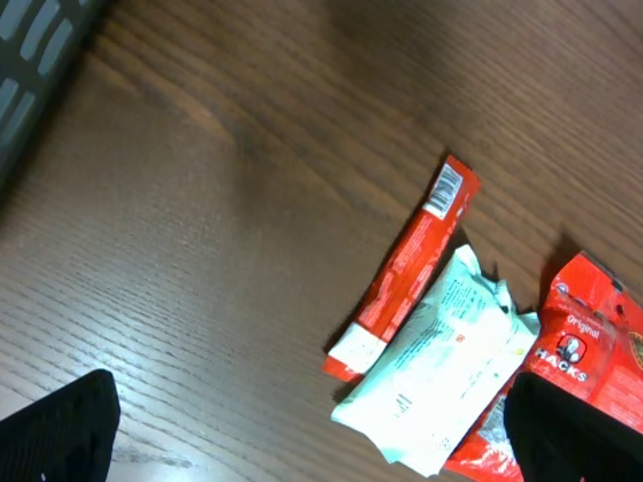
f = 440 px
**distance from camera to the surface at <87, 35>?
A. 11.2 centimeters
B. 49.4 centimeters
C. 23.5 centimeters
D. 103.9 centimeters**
C

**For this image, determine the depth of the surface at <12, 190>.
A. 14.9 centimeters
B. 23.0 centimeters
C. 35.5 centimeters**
B

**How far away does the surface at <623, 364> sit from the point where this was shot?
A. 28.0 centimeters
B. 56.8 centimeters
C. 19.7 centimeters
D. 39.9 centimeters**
A

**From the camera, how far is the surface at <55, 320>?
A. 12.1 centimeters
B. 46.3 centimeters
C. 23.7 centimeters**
C

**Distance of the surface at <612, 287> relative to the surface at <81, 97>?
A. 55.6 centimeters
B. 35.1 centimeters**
B

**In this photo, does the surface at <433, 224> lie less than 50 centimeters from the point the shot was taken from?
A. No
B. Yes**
B

